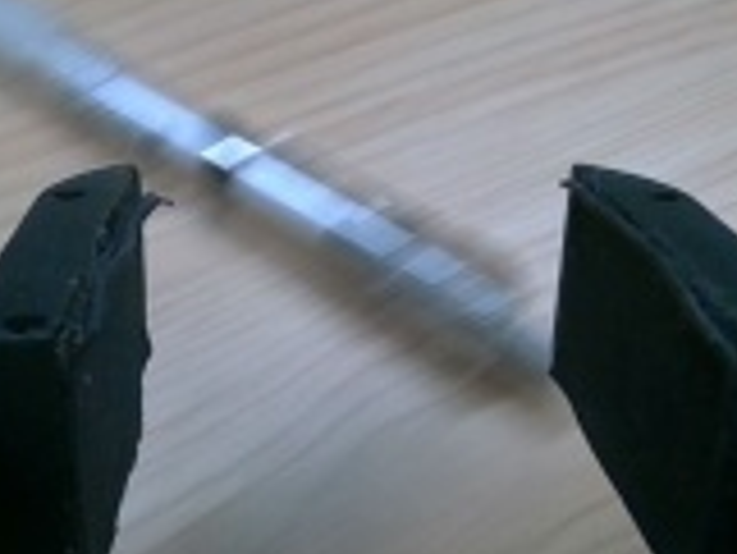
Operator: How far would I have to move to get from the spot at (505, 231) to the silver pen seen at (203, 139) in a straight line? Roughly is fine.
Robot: around 5 cm
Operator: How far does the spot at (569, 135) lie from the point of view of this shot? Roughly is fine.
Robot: around 17 cm
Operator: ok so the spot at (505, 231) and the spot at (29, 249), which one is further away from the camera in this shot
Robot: the spot at (505, 231)
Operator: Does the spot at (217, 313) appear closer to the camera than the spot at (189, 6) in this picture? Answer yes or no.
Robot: yes
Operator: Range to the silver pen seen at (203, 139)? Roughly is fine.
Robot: around 15 cm
